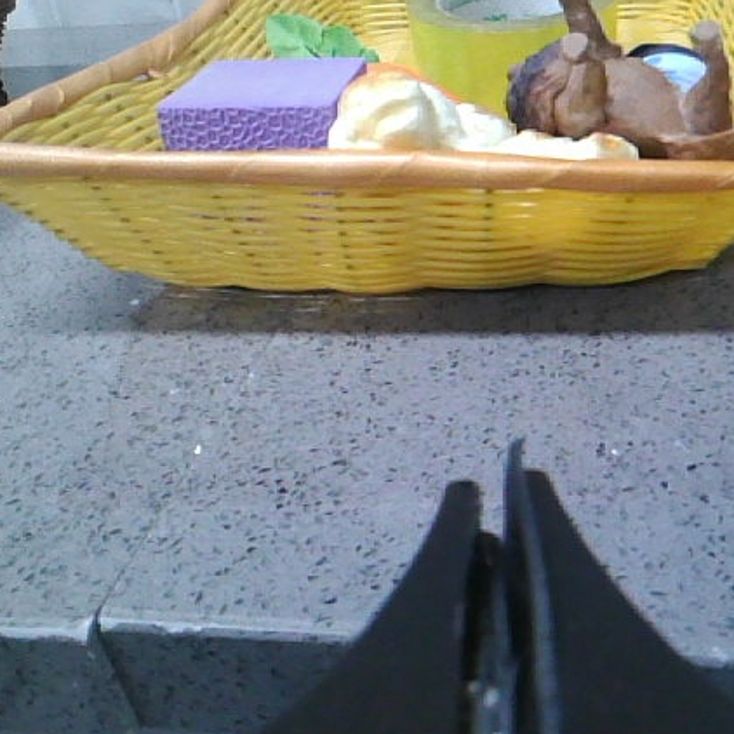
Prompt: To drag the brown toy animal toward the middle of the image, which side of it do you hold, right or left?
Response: Left.

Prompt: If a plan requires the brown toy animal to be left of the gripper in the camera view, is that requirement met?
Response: No.

